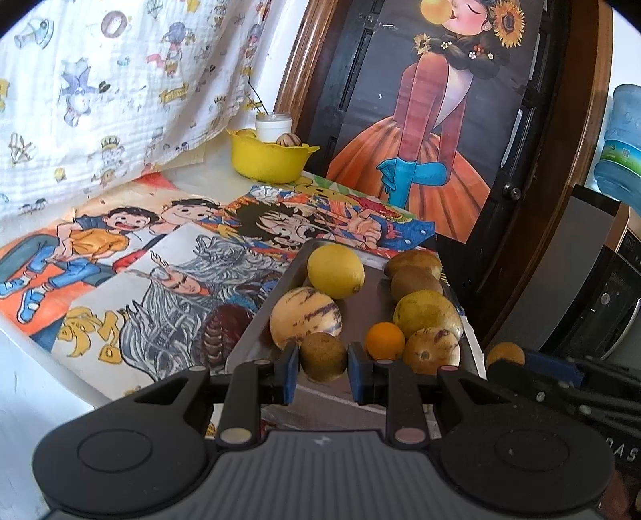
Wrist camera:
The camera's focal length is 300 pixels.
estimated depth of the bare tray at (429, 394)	Not found.
